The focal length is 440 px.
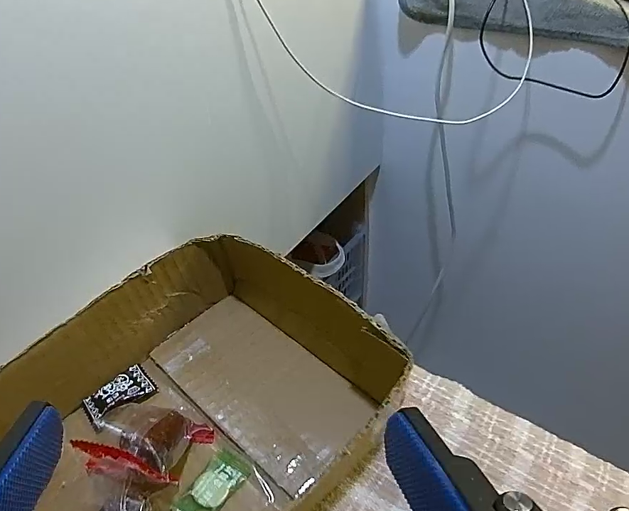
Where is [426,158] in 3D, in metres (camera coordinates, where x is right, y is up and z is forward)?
(0.174, 0.148, 0.645)

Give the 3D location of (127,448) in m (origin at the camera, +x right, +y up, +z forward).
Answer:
(-0.088, -0.094, 0.183)

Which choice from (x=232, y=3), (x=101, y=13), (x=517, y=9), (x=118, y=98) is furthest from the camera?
(x=517, y=9)

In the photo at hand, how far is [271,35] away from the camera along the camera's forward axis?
39.1 cm

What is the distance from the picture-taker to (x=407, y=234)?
2.474 feet

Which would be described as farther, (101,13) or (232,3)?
(232,3)

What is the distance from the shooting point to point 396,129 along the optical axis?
2.123ft

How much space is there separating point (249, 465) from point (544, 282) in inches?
22.43

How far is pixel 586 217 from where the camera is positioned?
0.523 m

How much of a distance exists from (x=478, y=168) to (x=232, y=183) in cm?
37.0

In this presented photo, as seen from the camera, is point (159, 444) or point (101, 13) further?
point (101, 13)

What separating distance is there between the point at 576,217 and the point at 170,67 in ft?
1.758

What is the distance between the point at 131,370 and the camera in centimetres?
26.9

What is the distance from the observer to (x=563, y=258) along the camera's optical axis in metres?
0.578

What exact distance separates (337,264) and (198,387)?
1.501 ft

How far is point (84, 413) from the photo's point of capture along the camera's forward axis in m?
0.250

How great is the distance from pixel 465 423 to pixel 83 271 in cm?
29.5

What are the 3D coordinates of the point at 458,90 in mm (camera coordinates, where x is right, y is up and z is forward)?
(202, 221, 544)

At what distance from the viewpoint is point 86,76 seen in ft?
0.828

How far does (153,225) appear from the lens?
1.163 ft

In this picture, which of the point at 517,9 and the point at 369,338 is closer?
the point at 369,338

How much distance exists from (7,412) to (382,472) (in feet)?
0.768

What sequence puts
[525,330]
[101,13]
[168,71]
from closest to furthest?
1. [101,13]
2. [168,71]
3. [525,330]
